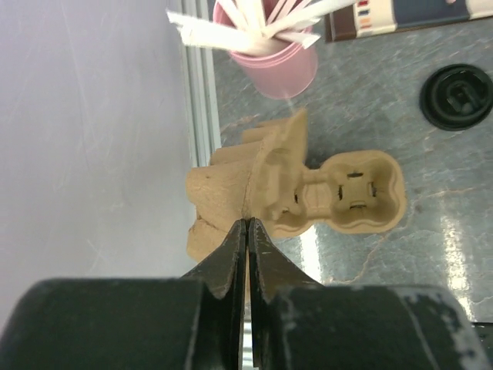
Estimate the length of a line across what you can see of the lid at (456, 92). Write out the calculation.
Actual size: about 8.7 cm
Endpoints: (456, 64), (456, 129)
Size in the image = 129 - 64 = 65 px
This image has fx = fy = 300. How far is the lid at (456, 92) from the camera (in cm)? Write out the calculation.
Distance from the camera = focal length * actual size / size in the image = 300 * 8.7 / 65 = 40.2 cm
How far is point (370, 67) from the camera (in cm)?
43.6
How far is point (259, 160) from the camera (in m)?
0.161
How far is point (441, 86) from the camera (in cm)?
39.8
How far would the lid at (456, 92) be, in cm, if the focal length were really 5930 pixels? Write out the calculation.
Distance from the camera = focal length * actual size / size in the image = 5930 * 8.7 / 65 = 793.7 cm
